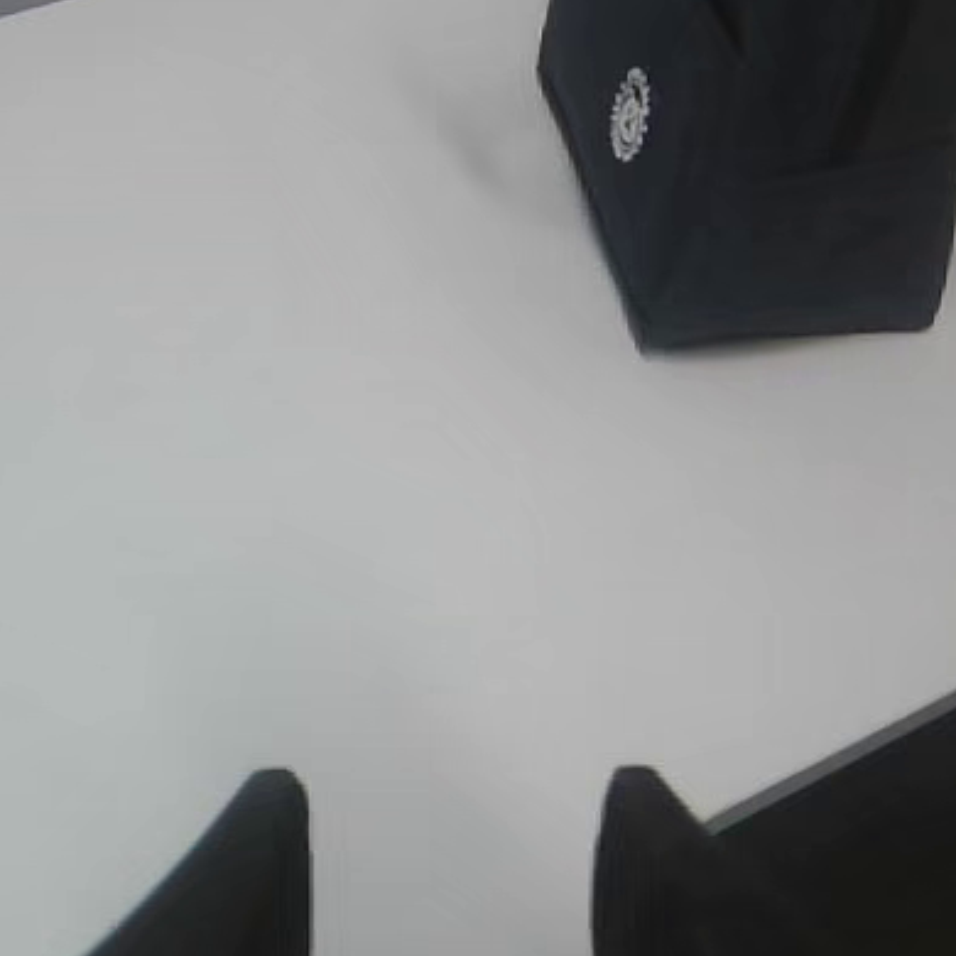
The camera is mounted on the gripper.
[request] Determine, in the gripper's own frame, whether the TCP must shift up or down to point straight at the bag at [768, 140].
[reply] up
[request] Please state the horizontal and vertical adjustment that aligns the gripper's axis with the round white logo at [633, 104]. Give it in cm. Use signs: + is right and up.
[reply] (7.2, 6.1)
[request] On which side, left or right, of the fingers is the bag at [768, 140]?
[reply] right
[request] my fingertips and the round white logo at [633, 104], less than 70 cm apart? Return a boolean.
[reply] true
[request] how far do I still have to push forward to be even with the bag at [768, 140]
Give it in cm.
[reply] 34.6
